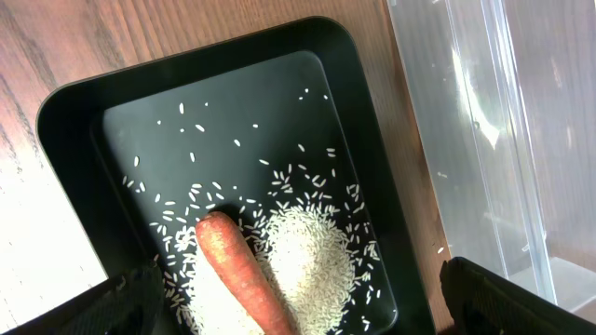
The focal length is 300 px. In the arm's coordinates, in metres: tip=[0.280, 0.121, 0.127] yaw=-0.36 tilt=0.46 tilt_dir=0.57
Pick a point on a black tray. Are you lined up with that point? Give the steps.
Black tray: pixel (238, 80)
Where the gripper would land: (247, 196)
Offset right in the picture ≈ -0.006 m
Offset up in the picture ≈ 0.084 m
Picture right, in the arm's axes = (cos(yaw), sin(yaw)) = (cos(-0.36), sin(-0.36)) = (0.936, -0.352)
Picture up, in the arm's axes = (-sin(yaw), cos(yaw)) = (0.352, 0.936)
Move = offset right × picture right + offset up × picture up = -0.006 × (0.936, -0.352) + 0.084 × (0.352, 0.936) = (0.024, 0.081) m
Goal = tip + move = (0.280, 0.121) + (0.024, 0.081) = (0.304, 0.202) m
Distance to move = √(0.024² + 0.081²) = 0.084 m
Lined up (within 0.02 m)? 0.084 ≥ 0.02, so no
